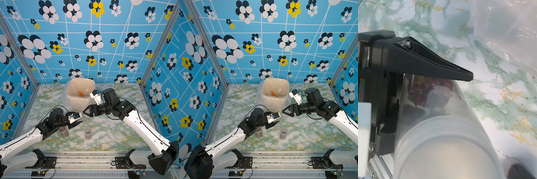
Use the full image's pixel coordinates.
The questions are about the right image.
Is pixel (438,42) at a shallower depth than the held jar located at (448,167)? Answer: No
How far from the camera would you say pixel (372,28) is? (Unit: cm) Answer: Depth: 54 centimetres.
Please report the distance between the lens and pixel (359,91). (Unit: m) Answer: Depth: 0.18 metres.
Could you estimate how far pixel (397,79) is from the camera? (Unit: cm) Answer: It's roughly 20 centimetres from the lens.
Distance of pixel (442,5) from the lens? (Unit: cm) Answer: Approximately 45 centimetres.
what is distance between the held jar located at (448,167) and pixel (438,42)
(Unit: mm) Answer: Approximately 359 millimetres.
